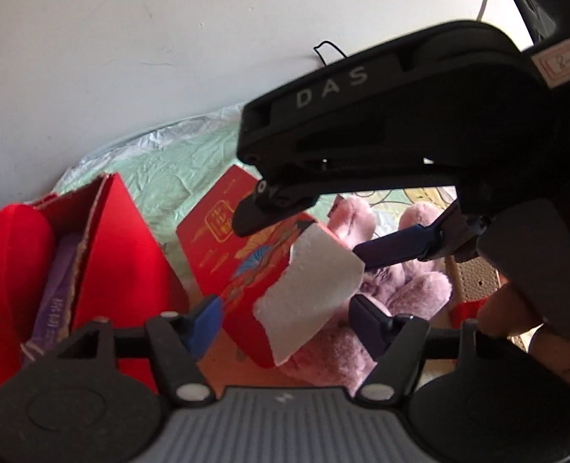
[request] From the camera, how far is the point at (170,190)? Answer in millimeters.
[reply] Depth: 371 mm.
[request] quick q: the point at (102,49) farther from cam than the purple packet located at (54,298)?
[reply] Yes.
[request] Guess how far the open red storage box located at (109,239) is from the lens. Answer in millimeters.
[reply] About 139 mm from the camera.
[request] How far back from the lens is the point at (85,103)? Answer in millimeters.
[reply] The point at (85,103) sits about 451 mm away.
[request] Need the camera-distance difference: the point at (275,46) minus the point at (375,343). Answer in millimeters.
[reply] That's about 331 mm.
